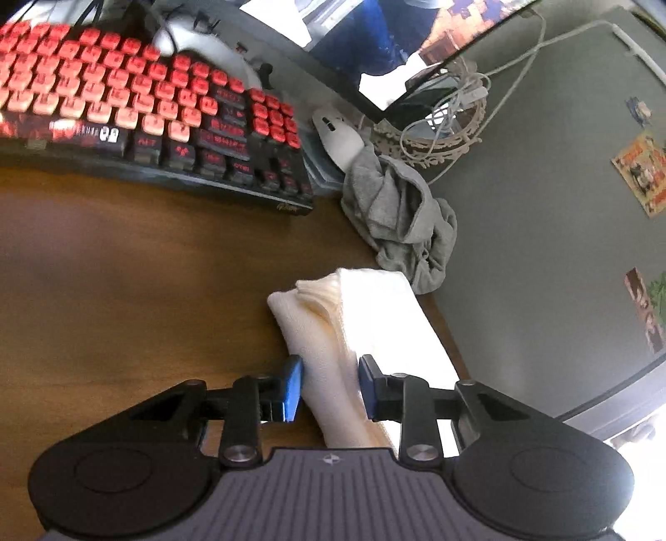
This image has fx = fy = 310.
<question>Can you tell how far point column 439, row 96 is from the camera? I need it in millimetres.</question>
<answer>I'd say 348 millimetres.</answer>
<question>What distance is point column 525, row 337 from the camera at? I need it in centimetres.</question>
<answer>Approximately 34.8 centimetres.</answer>
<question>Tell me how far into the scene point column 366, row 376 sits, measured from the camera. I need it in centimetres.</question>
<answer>It's 12.3 centimetres away.</answer>
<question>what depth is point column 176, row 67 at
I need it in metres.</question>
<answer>Roughly 0.164 metres from the viewpoint.</answer>
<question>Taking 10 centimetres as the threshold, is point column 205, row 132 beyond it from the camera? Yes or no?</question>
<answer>yes</answer>
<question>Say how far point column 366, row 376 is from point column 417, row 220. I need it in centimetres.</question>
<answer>22.2 centimetres or so.</answer>
